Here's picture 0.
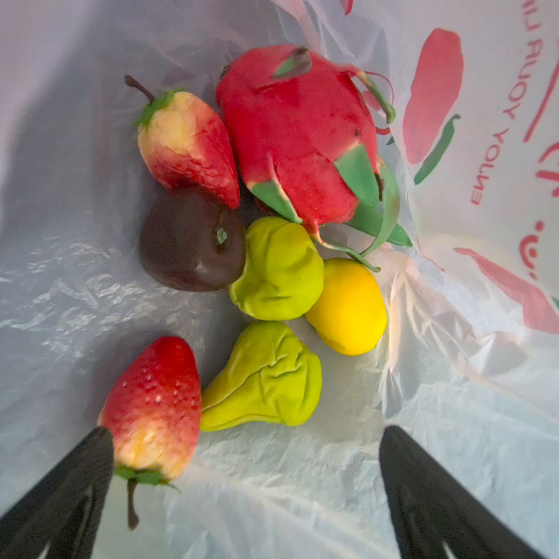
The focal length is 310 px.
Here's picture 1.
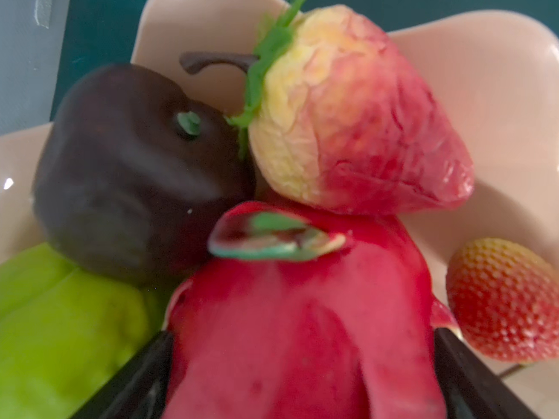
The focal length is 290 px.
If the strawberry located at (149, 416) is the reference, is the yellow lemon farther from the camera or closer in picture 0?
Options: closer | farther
farther
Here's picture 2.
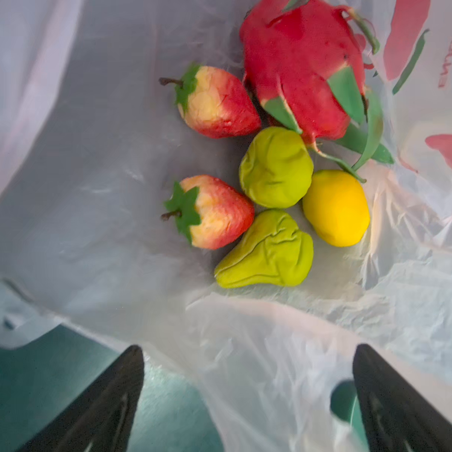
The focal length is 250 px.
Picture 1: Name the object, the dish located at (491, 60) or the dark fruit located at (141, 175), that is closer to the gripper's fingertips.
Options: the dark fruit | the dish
the dark fruit
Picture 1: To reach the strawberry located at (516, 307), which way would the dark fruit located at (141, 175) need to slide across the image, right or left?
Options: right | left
right
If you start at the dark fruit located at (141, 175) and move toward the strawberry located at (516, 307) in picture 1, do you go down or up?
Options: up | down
down
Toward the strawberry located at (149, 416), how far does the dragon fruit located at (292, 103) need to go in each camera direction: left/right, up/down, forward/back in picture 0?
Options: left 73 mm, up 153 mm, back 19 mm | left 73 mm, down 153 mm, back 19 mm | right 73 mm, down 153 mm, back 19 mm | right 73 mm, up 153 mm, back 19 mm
left 73 mm, down 153 mm, back 19 mm
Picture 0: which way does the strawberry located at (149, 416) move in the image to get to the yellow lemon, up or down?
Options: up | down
up
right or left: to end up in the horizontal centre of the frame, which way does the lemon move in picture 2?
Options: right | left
left
